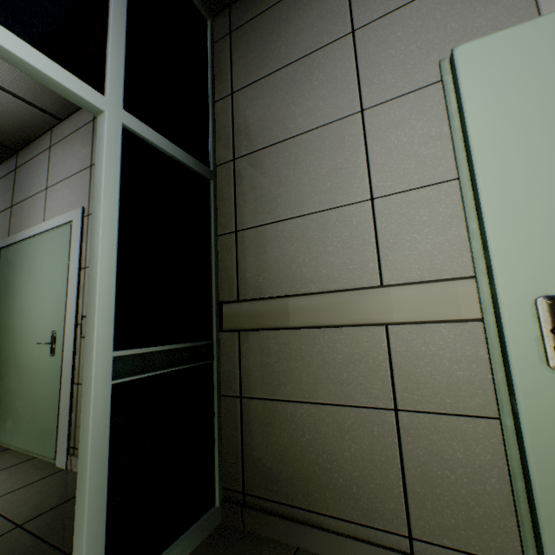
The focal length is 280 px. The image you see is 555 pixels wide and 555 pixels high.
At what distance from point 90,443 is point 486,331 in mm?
1452

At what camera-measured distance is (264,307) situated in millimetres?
1520

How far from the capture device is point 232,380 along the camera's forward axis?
161 cm

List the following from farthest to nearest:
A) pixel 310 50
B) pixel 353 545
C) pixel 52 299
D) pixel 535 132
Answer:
pixel 52 299, pixel 310 50, pixel 353 545, pixel 535 132

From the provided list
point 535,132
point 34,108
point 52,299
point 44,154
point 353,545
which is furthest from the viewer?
point 44,154

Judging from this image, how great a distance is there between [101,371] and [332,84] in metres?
1.80

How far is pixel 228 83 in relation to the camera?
1912 millimetres

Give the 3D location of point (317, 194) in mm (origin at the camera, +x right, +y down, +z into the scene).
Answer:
(218, -448, 1501)

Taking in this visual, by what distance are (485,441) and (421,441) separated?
22 cm

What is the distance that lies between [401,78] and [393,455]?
176 cm

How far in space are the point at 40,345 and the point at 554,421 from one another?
11.6ft

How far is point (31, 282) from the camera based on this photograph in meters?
2.84

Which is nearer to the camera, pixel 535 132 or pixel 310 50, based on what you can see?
pixel 535 132

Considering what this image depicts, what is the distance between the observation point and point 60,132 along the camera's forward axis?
2.99 metres

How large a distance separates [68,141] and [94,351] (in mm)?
2907

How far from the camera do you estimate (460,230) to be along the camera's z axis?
1.18 meters

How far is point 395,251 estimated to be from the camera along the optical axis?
1.29 metres

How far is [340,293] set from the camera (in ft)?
4.38

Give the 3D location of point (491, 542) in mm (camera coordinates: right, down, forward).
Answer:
(782, 970, 1016)

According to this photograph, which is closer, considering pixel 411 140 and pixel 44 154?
pixel 411 140

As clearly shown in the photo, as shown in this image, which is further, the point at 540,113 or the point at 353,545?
the point at 353,545

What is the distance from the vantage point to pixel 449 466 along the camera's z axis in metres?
1.10

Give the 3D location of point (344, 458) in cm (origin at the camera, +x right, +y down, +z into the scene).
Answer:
(31, 83, 128)
